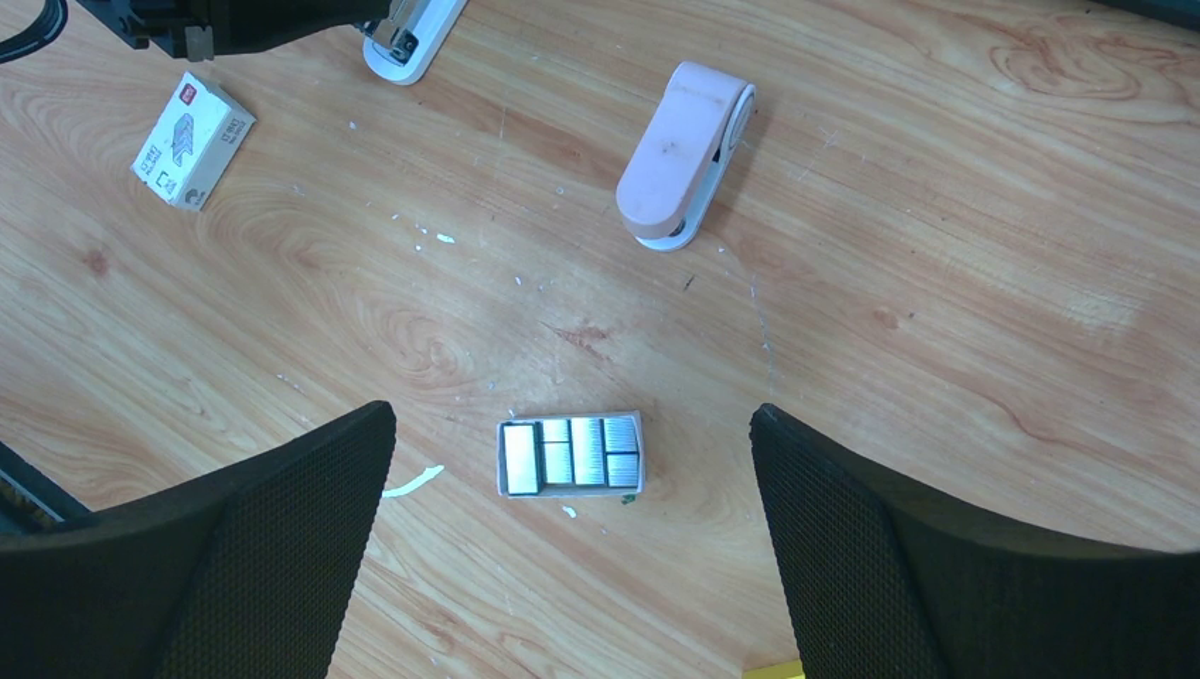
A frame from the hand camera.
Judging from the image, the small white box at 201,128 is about 5.7 cm long.
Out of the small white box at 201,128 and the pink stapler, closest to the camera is the pink stapler.
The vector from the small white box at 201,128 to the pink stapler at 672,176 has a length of 22.0 cm.
